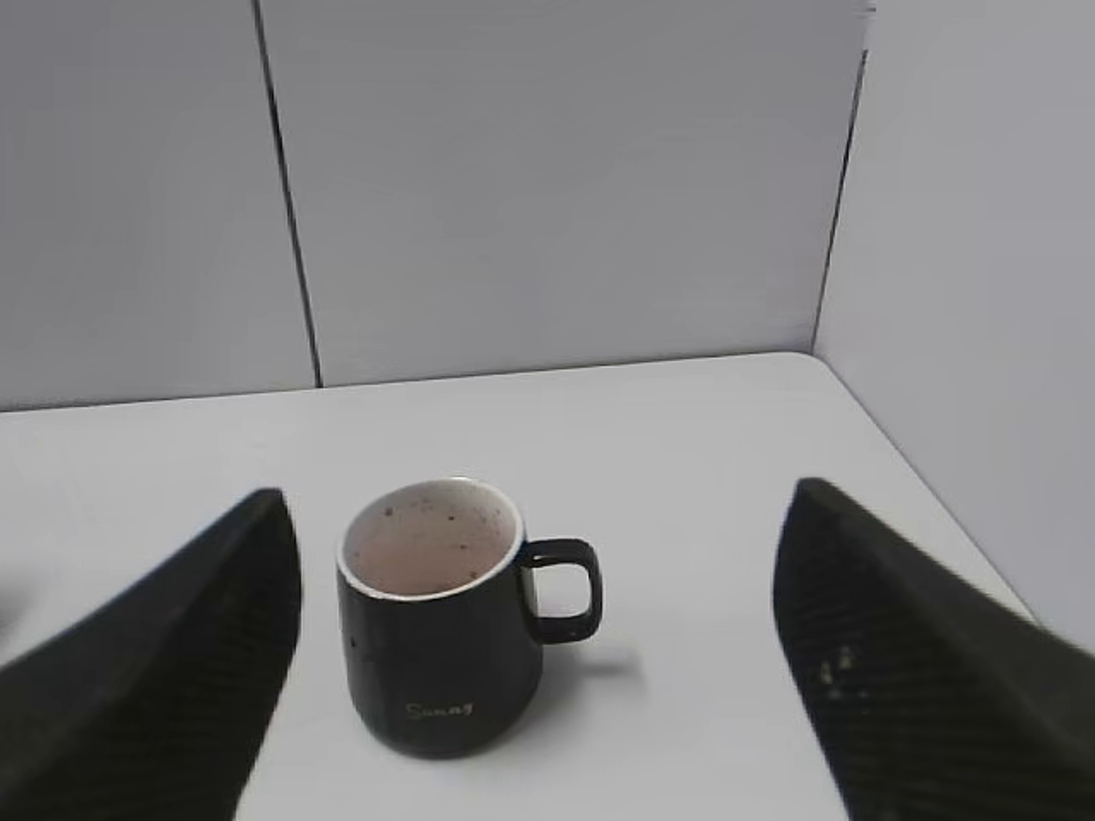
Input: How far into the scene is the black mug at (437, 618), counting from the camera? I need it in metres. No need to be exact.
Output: Somewhere near 0.32 m.
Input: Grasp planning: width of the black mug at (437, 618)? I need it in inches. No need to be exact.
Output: That'd be about 4 in.
